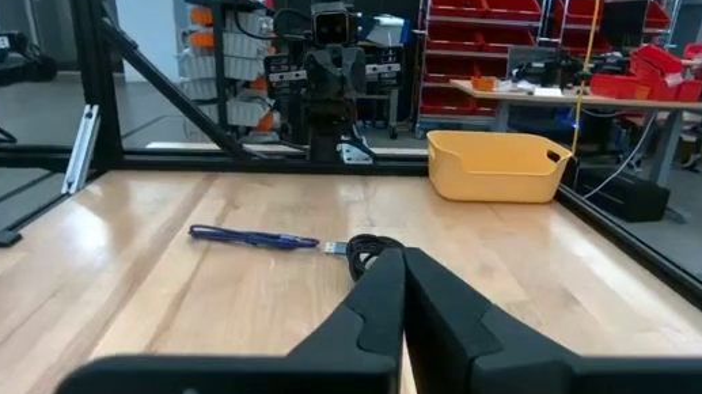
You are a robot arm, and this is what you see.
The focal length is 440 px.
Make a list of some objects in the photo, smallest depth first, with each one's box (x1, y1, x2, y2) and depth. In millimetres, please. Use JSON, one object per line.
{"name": "yellow plastic bin", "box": [428, 130, 572, 202], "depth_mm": 626}
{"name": "red plastic bin", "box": [630, 45, 683, 79], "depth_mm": 2529}
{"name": "red plastic bin", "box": [589, 73, 650, 99], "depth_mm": 2563}
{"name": "red plastic bin", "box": [645, 0, 671, 31], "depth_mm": 4131}
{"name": "red plastic bin", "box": [481, 29, 535, 53], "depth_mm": 4271}
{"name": "red plastic bin", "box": [428, 26, 483, 52], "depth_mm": 4273}
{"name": "red plastic bin", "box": [561, 30, 612, 56], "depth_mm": 4340}
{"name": "red plastic bin", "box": [425, 57, 477, 83], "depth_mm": 4358}
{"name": "red plastic bin", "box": [420, 88, 477, 115], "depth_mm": 4475}

